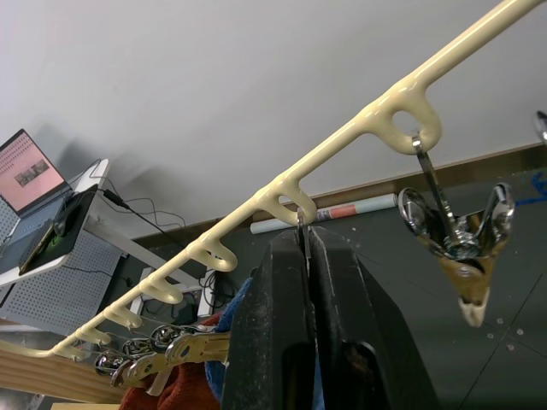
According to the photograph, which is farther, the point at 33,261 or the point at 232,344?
the point at 33,261

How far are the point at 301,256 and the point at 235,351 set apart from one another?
26 millimetres

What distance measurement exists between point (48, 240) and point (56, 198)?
0.187 m

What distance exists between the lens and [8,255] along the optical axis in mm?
1066

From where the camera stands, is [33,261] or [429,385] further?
[33,261]

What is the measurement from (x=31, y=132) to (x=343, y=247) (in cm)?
135.2

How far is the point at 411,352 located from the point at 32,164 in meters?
1.315

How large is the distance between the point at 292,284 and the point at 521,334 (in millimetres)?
971

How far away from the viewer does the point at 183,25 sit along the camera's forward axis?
2.579 feet

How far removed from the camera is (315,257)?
8.5 centimetres

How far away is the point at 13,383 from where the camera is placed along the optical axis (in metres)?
0.403

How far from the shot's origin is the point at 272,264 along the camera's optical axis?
0.074m

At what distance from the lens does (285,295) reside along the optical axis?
0.065m

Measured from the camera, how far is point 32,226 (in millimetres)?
1093

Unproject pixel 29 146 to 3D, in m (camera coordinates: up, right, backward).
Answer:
(0.177, -0.779, -1.051)

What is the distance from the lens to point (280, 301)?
6.4cm

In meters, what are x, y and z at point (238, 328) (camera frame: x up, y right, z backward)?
(-0.024, -0.007, -0.064)

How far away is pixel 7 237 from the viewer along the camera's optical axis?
1306 millimetres

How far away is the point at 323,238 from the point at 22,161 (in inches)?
51.72

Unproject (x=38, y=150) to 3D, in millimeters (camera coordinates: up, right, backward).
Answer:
(164, -751, -1051)
